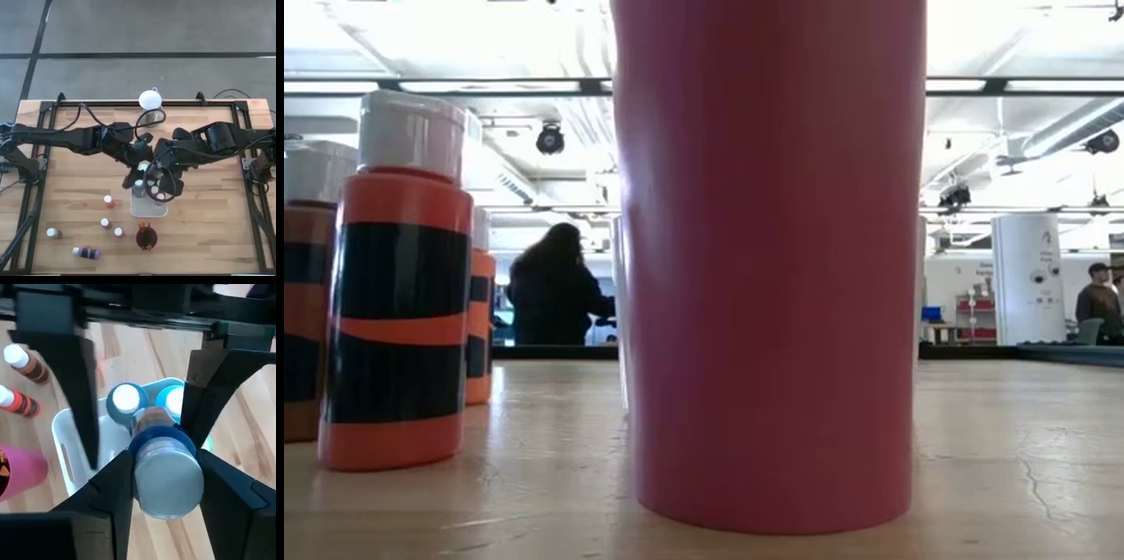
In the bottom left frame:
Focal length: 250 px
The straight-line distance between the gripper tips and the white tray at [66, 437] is 29.6 cm.
